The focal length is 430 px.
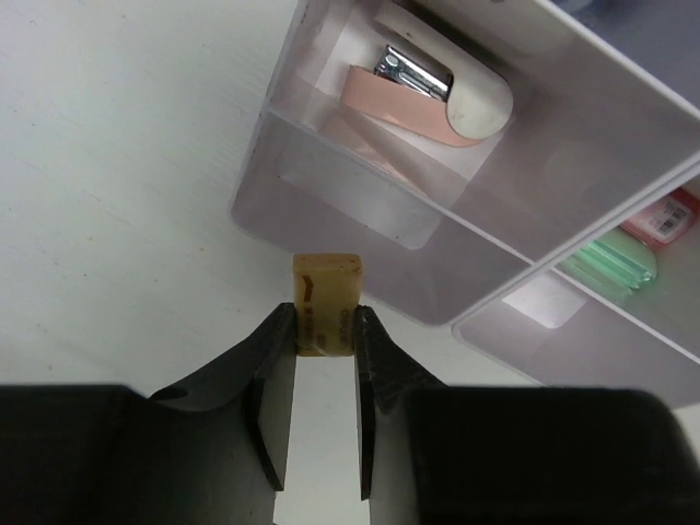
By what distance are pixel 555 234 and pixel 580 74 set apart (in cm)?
4.5

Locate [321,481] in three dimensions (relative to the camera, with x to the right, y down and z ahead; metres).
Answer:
(-0.016, 0.161, 0.320)

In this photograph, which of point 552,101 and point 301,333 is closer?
point 301,333

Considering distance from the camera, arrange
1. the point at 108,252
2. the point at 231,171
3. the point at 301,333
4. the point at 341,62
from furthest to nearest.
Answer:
the point at 108,252 > the point at 231,171 > the point at 341,62 > the point at 301,333

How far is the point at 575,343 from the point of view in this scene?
22.6 centimetres

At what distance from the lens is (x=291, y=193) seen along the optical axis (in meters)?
0.209

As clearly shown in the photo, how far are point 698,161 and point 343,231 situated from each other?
136 millimetres

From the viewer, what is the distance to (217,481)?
63mm

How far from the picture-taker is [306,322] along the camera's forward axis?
0.466 ft

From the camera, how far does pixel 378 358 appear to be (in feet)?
0.312

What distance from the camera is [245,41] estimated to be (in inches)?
7.57

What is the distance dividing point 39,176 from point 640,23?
0.910 feet

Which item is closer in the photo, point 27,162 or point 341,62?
point 341,62

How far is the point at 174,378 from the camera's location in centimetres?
28.3

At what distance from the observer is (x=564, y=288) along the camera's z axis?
23.4 cm

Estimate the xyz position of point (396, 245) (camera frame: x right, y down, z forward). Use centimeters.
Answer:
(2.9, -1.1, 22.7)

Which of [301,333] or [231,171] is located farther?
[231,171]

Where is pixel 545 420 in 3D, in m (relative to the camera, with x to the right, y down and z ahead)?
(0.015, 0.012, 0.032)

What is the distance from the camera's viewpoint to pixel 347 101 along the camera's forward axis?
178 millimetres

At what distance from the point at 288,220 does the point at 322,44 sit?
2.89 inches

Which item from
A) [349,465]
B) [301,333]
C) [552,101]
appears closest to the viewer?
[301,333]

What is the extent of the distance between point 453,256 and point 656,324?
78mm

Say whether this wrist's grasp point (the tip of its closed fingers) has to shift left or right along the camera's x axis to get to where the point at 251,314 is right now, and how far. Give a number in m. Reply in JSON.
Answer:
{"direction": "left", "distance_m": 0.049}

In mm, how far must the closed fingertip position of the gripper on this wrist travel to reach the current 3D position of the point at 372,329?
36

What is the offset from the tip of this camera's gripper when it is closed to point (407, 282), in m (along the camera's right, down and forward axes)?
(0.035, -0.010, 0.044)

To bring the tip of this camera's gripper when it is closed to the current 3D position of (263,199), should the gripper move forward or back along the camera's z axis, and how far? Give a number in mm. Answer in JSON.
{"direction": "forward", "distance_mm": 32}

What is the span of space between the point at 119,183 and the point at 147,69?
6.1 cm
